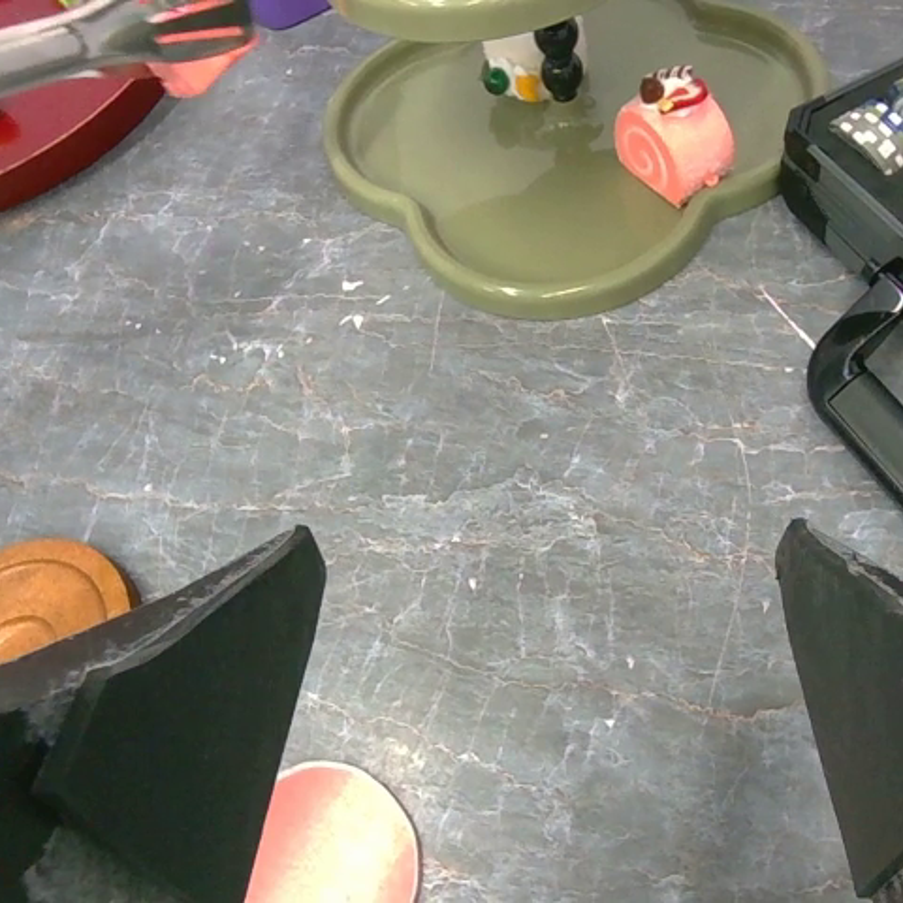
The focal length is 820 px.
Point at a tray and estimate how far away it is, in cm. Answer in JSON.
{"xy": [546, 236], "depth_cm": 41.8}
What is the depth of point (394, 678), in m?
0.324
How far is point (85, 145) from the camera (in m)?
0.493
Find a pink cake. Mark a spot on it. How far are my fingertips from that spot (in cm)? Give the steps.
Where the fingertips would meet: pixel (547, 546), depth: about 15.0 cm
Pink cake: pixel (674, 132), depth: about 38.5 cm
Ahead = object depth - fingertip depth = 38.5 - 15.0 = 23.5 cm
Right of the fingertips: about 5.7 cm
Down from the fingertips: about -16.9 cm
Total distance = sqrt(ahead^2 + right^2 + down^2) = sqrt(23.5^2 + 5.7^2 + (-16.9)^2) = 29.5 cm
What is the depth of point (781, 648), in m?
0.310
